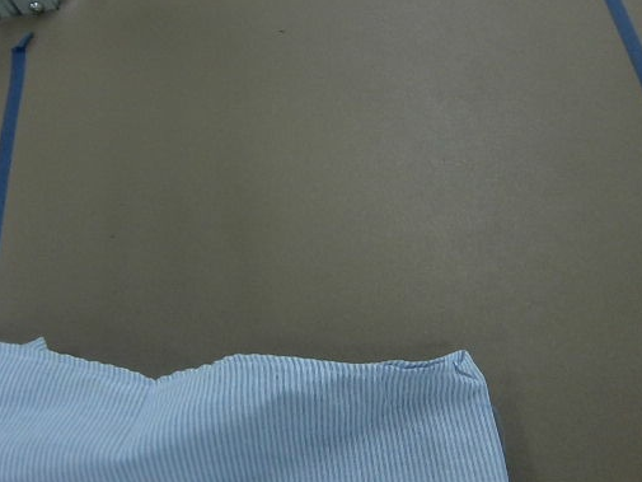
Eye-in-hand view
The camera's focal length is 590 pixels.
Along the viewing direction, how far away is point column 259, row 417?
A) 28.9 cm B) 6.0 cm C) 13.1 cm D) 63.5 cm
A) 28.9 cm
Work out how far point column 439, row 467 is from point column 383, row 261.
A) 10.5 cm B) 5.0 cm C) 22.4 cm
A) 10.5 cm
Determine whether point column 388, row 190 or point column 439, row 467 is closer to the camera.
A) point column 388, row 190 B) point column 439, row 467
B) point column 439, row 467
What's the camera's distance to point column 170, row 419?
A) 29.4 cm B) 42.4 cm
A) 29.4 cm
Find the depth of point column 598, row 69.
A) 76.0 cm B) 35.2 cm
B) 35.2 cm
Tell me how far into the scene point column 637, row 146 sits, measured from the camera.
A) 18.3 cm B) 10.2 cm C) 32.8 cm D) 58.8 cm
C) 32.8 cm
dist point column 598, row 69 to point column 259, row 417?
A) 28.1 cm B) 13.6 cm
A) 28.1 cm
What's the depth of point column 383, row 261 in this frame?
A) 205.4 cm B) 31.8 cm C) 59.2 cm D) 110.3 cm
B) 31.8 cm
